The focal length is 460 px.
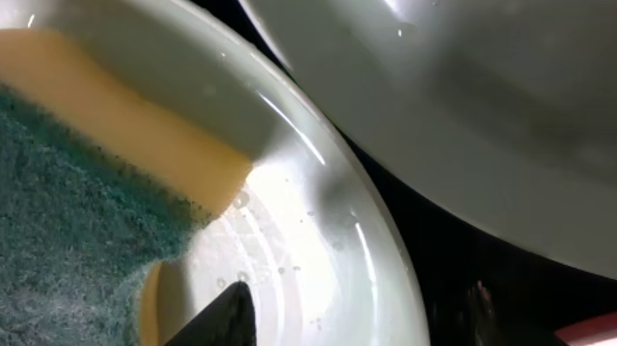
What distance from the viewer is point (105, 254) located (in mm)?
95

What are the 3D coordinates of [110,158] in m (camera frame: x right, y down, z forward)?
(-0.039, -0.003, 0.094)

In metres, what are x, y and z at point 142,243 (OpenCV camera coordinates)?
(-0.031, 0.013, 0.090)

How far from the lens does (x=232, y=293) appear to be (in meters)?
0.089

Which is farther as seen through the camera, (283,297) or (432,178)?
(283,297)

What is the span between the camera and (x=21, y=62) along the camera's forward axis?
10.1 cm

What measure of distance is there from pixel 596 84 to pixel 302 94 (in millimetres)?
58

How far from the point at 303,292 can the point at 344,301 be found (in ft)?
0.037

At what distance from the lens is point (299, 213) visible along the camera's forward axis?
11.1 centimetres

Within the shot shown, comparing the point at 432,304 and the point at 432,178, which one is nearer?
the point at 432,178

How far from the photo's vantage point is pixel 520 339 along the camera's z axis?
65 mm

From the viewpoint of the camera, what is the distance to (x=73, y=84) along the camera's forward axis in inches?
4.11

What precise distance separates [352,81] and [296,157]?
2.4 centimetres

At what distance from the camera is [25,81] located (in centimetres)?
9.8

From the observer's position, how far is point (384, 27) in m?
0.086

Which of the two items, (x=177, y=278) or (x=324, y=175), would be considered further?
(x=177, y=278)

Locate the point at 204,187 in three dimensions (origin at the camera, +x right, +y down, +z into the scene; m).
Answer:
(-0.022, 0.003, 0.098)

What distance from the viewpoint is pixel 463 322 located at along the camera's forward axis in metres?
0.109

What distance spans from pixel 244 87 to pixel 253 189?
0.083ft

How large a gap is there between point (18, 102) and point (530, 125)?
103mm
